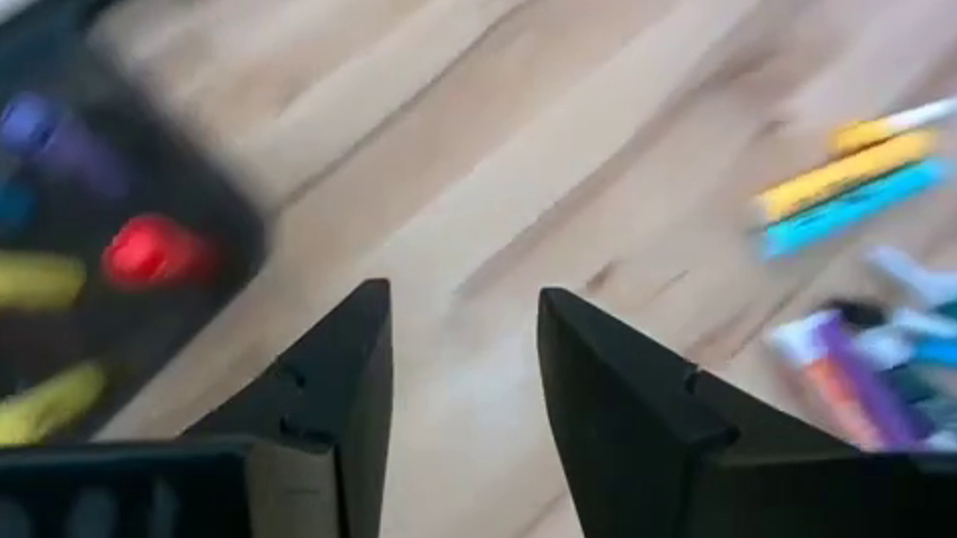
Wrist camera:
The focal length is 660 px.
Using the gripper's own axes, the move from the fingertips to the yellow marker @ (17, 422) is 15.3 centimetres left, 9.9 centimetres down and 9.4 centimetres forward.
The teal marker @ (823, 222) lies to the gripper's right.
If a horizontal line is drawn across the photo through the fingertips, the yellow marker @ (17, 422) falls below it.
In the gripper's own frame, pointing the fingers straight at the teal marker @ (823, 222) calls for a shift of 22.2 centimetres right and 8.3 centimetres down.
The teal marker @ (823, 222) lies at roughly 37.0 centimetres from the camera.
